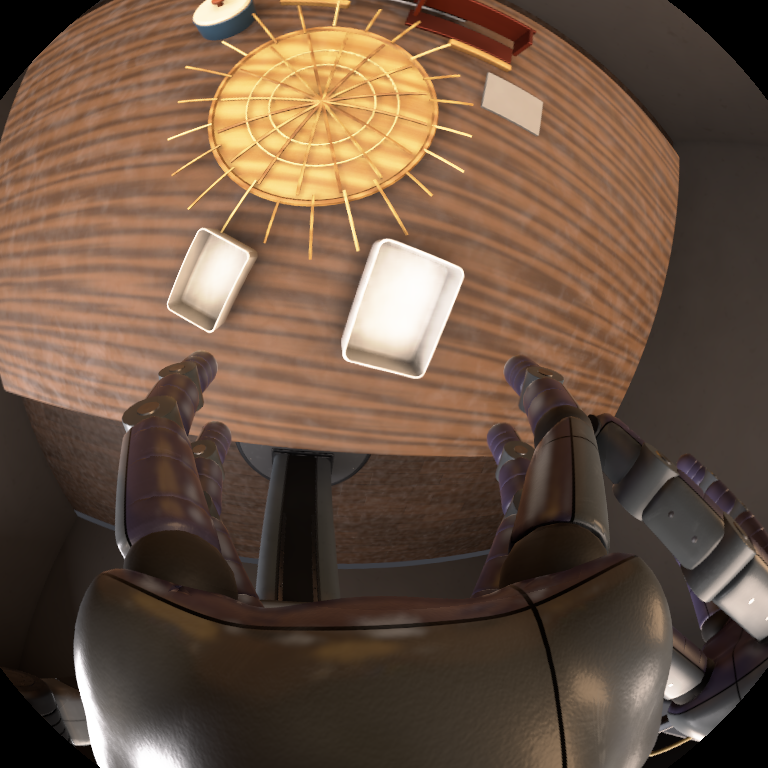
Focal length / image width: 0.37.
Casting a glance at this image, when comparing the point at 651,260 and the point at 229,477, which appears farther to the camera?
the point at 229,477

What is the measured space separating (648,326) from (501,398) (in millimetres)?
551

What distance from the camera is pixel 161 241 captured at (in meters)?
0.317

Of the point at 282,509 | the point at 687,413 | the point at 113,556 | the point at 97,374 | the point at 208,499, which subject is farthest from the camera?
the point at 113,556

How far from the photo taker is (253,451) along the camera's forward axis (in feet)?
3.551

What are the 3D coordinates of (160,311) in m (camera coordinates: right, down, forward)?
(-0.370, -0.120, 0.366)

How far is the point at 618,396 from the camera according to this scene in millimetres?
658

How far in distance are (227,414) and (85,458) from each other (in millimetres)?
2020

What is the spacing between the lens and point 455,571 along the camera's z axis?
2218mm

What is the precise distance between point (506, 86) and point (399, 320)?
1.600ft

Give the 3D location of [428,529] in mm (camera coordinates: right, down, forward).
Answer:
(338, 1104, 1976)

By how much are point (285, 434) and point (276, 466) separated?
1.974 feet

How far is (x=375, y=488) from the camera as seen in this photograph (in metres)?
1.656

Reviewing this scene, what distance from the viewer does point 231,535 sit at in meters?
1.687

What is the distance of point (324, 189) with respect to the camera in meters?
0.330

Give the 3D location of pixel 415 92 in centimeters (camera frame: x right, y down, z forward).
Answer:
(4.7, -43.2, 26.7)

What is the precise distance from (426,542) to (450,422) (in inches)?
76.16

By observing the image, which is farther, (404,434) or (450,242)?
(404,434)

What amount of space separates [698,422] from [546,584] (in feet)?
7.399

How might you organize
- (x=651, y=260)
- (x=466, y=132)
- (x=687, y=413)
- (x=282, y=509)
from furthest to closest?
(x=687, y=413) → (x=282, y=509) → (x=651, y=260) → (x=466, y=132)

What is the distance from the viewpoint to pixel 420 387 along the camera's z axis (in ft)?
1.696

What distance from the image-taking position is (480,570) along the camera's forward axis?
7.367ft
